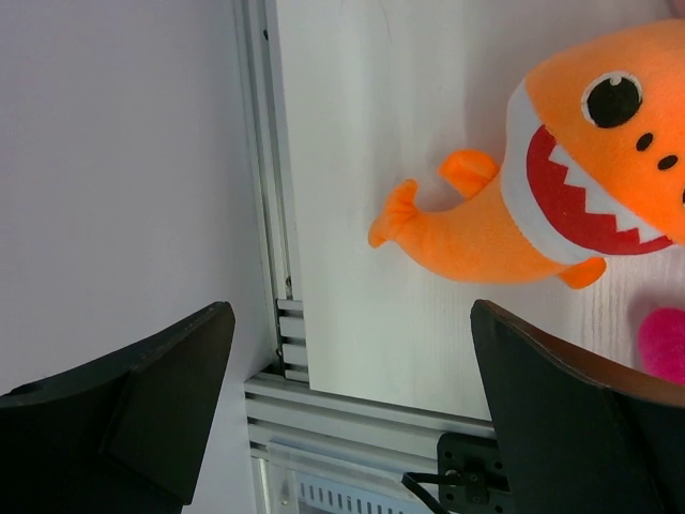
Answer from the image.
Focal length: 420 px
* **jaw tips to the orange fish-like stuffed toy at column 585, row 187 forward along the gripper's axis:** 0.072 m
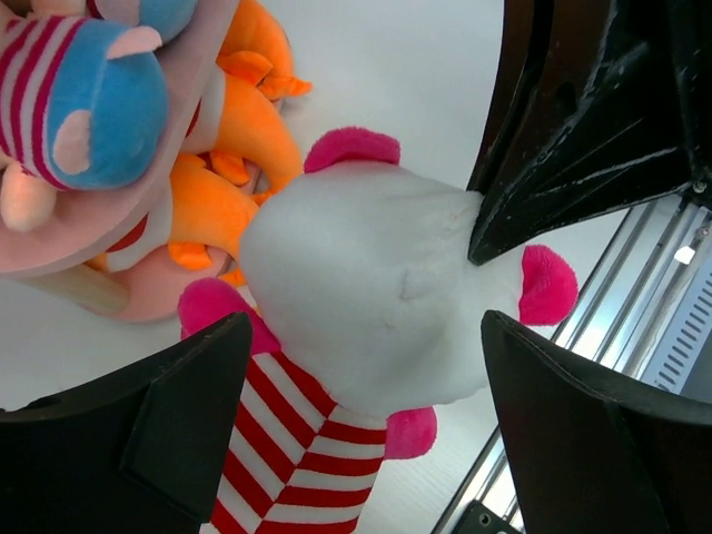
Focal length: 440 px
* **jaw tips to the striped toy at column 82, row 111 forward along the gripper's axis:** 0.102 m
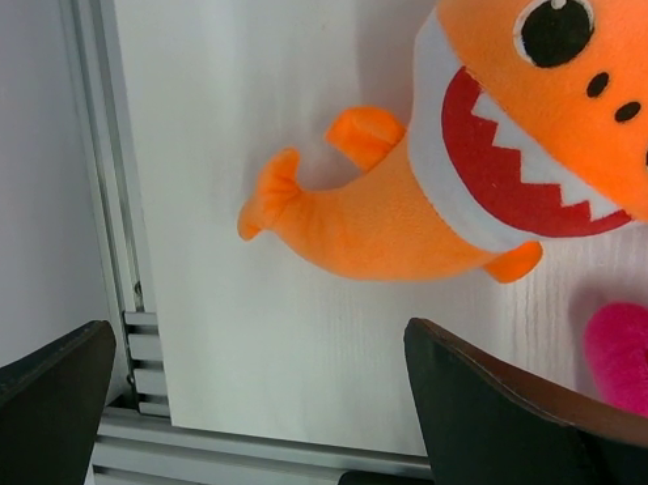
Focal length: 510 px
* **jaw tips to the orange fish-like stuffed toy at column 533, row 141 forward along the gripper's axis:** 0.068 m
